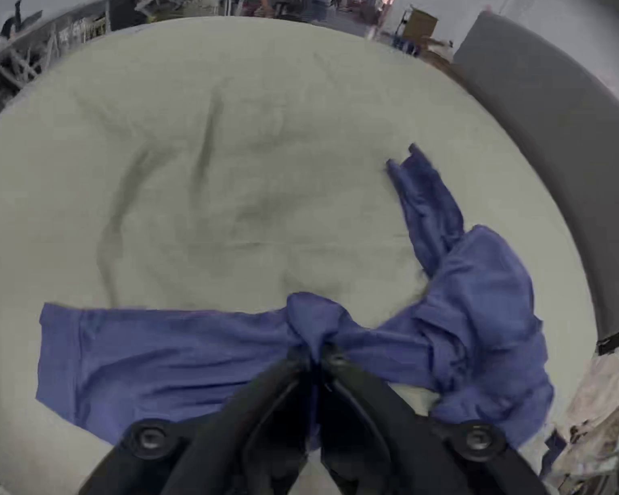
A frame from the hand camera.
Question: Let me know the depth of pixel [432, 403].
[A] 13.2 cm
[B] 47.3 cm
[C] 30.9 cm
[D] 20.2 cm
Answer: A

Question: From where this photo was taken, how far away is pixel [439, 248]?
[A] 20.3 cm
[B] 4.7 cm
[C] 9.8 cm
[D] 42.0 cm
Answer: A

Question: the camera and pixel [113, 211] less than 10 cm apart?
[A] Yes
[B] No
Answer: B

Question: What's the distance from my viewpoint to pixel [195, 198]?
[A] 11.5 cm
[B] 7.1 cm
[C] 18.5 cm
[D] 4.4 cm
Answer: C

Question: From where the camera is, is pixel [141, 233] the more distant one compared to pixel [484, 339]?
[A] No
[B] Yes
Answer: B

Question: What is the distance between pixel [439, 248] and pixel [113, 211], measured point to point?
[A] 63.7 cm
[B] 31.1 cm
[C] 266.9 cm
[D] 130.4 cm
Answer: B

